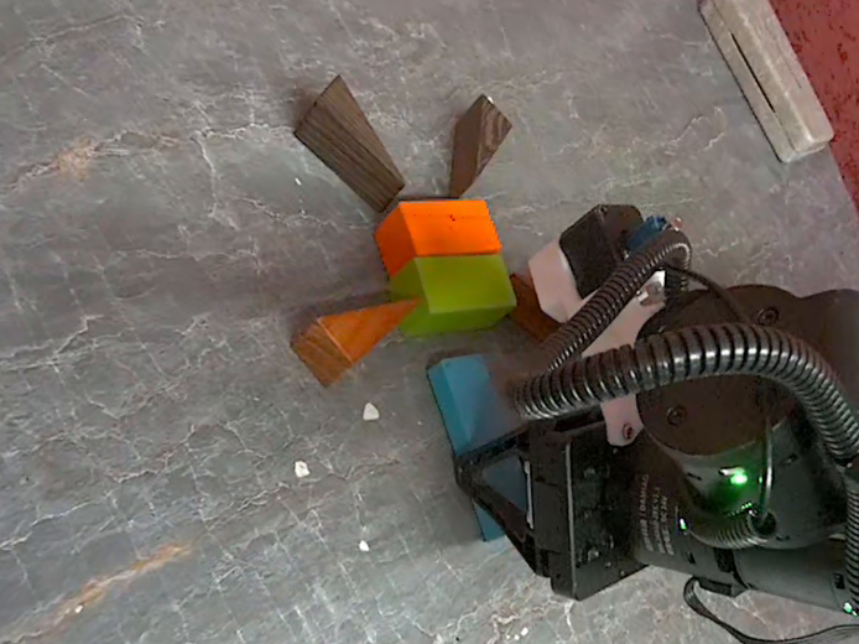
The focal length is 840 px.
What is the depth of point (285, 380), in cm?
39.0
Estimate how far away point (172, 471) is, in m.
0.34
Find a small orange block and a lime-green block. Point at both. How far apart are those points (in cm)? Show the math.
Small orange block: pixel (431, 228), depth ≈ 43.7 cm
Lime-green block: pixel (464, 295), depth ≈ 43.6 cm
Difference across the image ≈ 3.7 cm
Depth difference = 43.7 − 43.6 = 0.1 cm
Straight-line distance = √(difference across the image² + depth difference²) = √(3.7² + 0.1²) = 3.7 cm
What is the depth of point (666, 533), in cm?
31.5
